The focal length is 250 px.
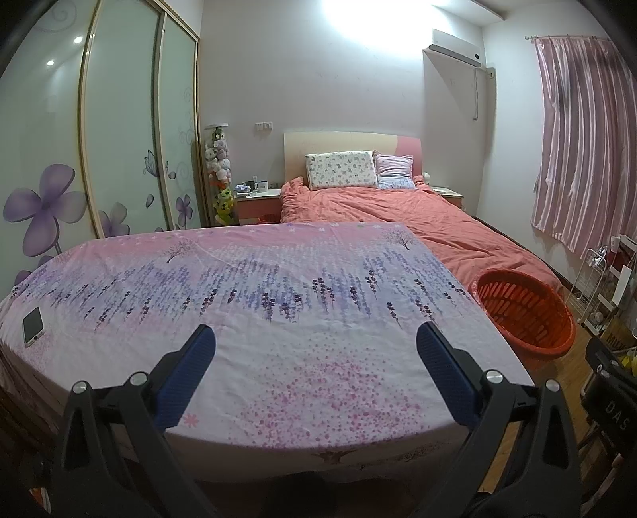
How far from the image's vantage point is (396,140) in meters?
2.215

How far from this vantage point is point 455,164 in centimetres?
244.8

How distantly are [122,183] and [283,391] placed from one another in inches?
55.03

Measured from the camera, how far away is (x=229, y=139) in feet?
6.814

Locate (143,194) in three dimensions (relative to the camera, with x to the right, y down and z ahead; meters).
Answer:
(-1.086, -0.416, 1.213)

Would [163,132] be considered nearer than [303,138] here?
Yes

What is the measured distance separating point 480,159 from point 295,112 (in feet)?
7.724

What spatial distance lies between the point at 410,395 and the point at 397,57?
289.5 centimetres

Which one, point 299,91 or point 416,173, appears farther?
point 416,173

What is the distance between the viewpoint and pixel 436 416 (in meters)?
0.194

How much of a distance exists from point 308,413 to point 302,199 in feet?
5.430

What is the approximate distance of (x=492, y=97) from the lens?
195.0 cm

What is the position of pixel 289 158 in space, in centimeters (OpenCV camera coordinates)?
(-25.9, -97.1, 218.0)

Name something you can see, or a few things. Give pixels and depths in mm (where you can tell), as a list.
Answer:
- bench [279,359]: 275 mm
- phone [33,326]

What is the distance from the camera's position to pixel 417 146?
2.248 metres

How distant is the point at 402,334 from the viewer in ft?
1.004

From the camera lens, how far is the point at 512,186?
2.076 metres

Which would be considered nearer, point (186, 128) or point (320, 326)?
point (320, 326)
